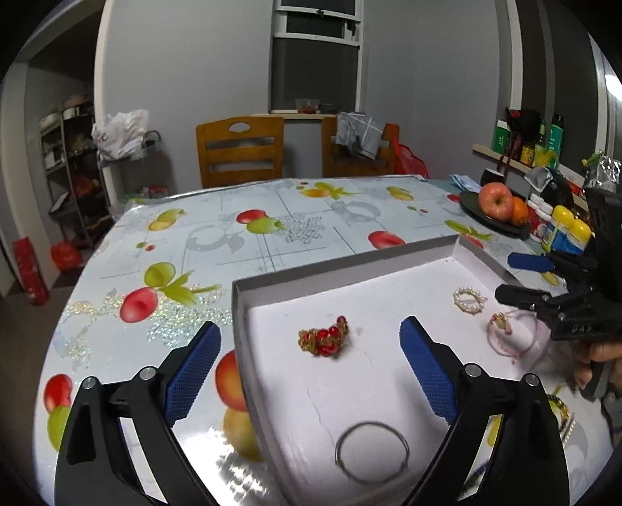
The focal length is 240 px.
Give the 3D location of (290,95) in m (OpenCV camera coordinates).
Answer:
(-0.118, -0.890, 1.098)

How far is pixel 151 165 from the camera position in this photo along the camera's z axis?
99.5 centimetres

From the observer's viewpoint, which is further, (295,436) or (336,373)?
(336,373)

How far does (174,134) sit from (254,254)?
109.0 cm

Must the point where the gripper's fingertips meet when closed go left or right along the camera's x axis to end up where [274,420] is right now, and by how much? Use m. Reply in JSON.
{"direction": "left", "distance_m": 0.025}

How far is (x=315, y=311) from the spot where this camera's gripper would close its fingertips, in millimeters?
94

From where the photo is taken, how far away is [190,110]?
0.911m

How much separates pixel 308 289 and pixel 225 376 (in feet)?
0.379

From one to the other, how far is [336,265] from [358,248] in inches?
3.78

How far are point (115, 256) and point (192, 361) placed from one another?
12.93 inches

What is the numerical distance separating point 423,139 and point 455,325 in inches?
54.17

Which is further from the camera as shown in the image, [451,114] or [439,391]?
[451,114]

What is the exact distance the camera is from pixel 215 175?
104.4cm

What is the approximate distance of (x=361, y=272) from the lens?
251 millimetres

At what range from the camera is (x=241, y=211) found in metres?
0.405

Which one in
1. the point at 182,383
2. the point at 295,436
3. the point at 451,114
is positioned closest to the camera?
the point at 182,383

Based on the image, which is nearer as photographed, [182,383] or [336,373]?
[182,383]

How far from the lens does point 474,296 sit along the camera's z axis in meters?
0.237

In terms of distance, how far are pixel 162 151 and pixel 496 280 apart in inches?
54.18

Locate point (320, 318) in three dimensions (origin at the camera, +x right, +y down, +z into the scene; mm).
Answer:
(8, 56, 217)

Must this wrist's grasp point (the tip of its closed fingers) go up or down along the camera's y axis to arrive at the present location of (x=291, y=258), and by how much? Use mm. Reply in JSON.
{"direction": "up", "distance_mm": 34}

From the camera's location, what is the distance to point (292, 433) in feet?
0.420

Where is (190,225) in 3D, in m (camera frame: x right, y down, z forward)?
(-0.202, -0.054, 0.362)

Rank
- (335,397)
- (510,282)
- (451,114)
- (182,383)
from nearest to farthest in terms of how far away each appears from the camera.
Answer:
(182,383)
(335,397)
(510,282)
(451,114)

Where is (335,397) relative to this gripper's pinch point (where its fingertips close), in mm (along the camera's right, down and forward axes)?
(18, 67, 22)

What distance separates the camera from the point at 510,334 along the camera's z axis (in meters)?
0.186

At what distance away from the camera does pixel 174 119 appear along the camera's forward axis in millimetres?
906
